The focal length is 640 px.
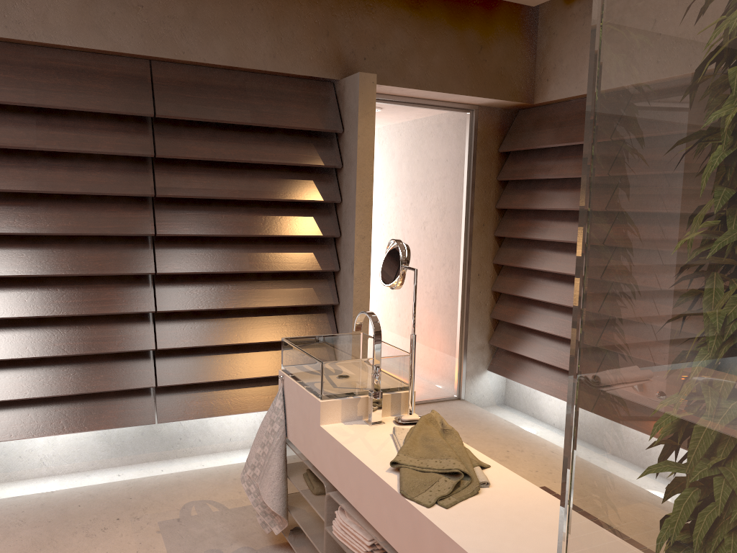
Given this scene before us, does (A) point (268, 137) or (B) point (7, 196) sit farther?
(A) point (268, 137)

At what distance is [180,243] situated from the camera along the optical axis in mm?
3233

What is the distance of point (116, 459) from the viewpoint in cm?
331

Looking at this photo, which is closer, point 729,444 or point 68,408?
point 729,444

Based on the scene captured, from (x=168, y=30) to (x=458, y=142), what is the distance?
6.40 feet

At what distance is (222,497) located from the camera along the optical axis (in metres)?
2.85

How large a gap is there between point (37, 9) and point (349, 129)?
1542 millimetres

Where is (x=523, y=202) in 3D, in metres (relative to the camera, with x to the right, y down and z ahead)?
(1.00, -0.48, 4.12)

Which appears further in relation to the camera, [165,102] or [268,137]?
[268,137]

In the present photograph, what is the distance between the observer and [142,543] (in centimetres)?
245

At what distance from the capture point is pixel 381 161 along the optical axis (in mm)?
3990

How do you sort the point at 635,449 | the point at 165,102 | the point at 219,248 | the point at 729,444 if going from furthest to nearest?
the point at 219,248, the point at 165,102, the point at 635,449, the point at 729,444

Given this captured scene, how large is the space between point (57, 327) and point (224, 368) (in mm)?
828

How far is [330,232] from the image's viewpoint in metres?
3.51

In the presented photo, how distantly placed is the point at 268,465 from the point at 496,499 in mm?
1035

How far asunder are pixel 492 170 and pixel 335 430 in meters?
2.78

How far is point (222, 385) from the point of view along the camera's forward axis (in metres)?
3.41

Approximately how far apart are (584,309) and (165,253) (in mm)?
2568

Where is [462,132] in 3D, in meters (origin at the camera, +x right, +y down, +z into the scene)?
(0.62, -0.95, 4.23)

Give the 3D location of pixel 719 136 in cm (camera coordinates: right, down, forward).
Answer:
(44, -17, 80)

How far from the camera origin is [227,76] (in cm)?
331

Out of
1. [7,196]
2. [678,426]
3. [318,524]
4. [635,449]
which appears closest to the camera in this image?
[678,426]

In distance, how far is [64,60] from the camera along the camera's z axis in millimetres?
2965
